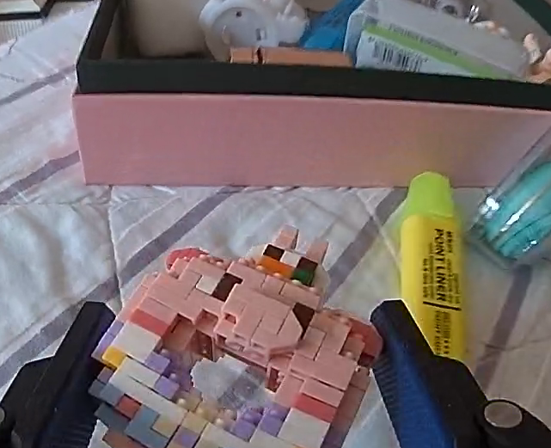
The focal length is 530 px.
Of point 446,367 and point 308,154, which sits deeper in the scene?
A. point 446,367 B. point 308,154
B

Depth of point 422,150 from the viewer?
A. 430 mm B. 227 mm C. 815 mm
B

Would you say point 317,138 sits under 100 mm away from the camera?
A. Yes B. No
B

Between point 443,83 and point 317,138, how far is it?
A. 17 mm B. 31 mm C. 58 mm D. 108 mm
C

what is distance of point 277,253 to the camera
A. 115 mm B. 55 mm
A

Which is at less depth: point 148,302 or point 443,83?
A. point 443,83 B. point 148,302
B

